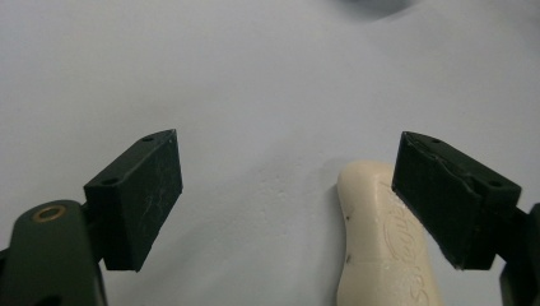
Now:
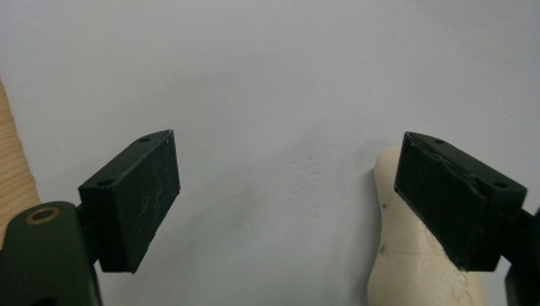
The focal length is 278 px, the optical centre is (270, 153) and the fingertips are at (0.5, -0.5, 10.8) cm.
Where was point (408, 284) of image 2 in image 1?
[373, 289]
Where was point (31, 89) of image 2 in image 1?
out of view
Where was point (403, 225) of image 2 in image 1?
[365, 234]
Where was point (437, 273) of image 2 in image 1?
[397, 276]
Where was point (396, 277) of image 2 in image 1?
[362, 283]
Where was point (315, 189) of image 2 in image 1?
[283, 206]
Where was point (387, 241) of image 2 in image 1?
[352, 251]
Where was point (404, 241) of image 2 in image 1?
[367, 249]
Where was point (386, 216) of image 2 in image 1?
[350, 227]
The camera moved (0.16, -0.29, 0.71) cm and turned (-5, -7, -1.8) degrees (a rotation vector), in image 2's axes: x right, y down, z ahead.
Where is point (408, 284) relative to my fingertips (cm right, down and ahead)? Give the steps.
Match in image 1: (373, 289)
Lens distortion: small
Corrected for the turn = (373, 289) rotated by (5, 7, 1.8) degrees = (405, 270)
Disparity in y = 270 − 284 = -14 px
Pixels from centre = 270 − 153 = 117 px
Depth = (focal length × move down − pixels from centre × move ahead) / disparity = (278 × (-0.29) − 117 × 0.71) / (-14) = (-80.62 − 83.07) / (-14) = -163.69 / (-14) = 11.7 cm
Right of the camera = (x − centre x) × depth / focal length = (408 − 270) × 11.7 / 278 = 5.8 cm
Down from the camera = (y − centre y) × depth / focal length = (284 − 153) × 11.7 / 278 = 5.5 cm
From the fingertips = (right, down, depth) − fingertips = (5.8, 5.5, 11.7) − (0.5, -0.5, 10.8) = (5.3, 6.0, 0.9) cm
Would the fingertips close on that exact spot? no
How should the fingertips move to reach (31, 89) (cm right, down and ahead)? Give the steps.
Match in image 1: out of view, so can't triangulate
Estimated depth ≈ 15.9 cm
Right of the camera ≈ -13.9 cm
Down from the camera ≈ -3.7 cm
From the fingertips = (right, down, depth) − fingertips = (-13.9, -3.7, 15.9) − (0.5, -0.5, 10.8) = (-14.4, -3.2, 5.1) cm
Would the fingertips close on that exact spot? no
